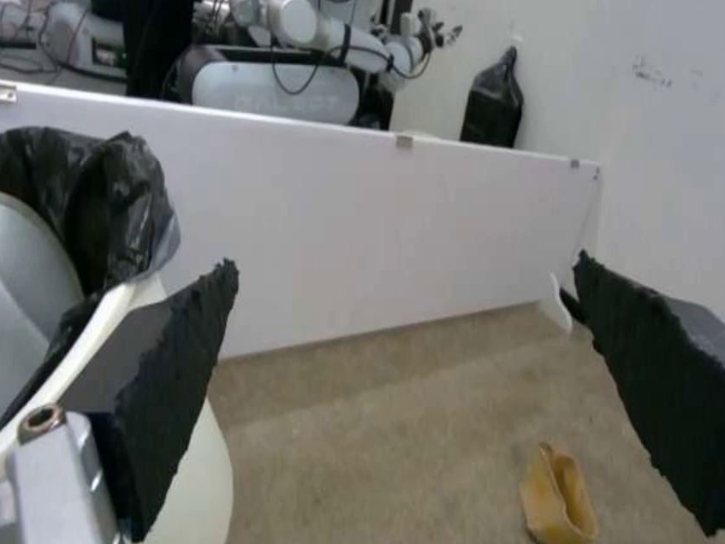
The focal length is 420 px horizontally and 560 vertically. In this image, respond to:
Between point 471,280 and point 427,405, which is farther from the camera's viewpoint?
point 471,280

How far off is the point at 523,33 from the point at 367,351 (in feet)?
4.080

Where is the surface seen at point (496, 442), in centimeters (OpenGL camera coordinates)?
(31.0, -29.5, -94.5)

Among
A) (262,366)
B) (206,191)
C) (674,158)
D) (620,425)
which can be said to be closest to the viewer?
(206,191)

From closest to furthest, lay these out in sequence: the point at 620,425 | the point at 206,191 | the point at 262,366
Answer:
the point at 206,191 → the point at 262,366 → the point at 620,425

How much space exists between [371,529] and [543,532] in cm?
32.2

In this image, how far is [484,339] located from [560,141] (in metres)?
0.712

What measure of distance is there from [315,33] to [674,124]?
43.07 inches

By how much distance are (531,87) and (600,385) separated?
0.922 m

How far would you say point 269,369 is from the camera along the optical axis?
0.944 meters

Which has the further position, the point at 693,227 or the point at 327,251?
the point at 693,227

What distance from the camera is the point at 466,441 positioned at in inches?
36.35

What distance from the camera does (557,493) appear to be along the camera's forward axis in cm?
78.2

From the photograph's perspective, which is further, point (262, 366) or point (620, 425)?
point (620, 425)

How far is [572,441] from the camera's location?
1005 mm

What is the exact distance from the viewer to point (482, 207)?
1.161 meters

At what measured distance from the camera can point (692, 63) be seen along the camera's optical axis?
1.204 metres

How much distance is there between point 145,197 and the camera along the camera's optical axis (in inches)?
11.17

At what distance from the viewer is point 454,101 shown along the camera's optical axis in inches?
79.04

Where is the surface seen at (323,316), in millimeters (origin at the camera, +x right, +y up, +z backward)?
(-92, -80, -1006)

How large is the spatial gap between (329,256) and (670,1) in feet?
4.001

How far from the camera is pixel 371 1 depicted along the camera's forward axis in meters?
1.228

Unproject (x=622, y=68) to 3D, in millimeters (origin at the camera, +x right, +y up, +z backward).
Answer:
(872, 511, -1366)
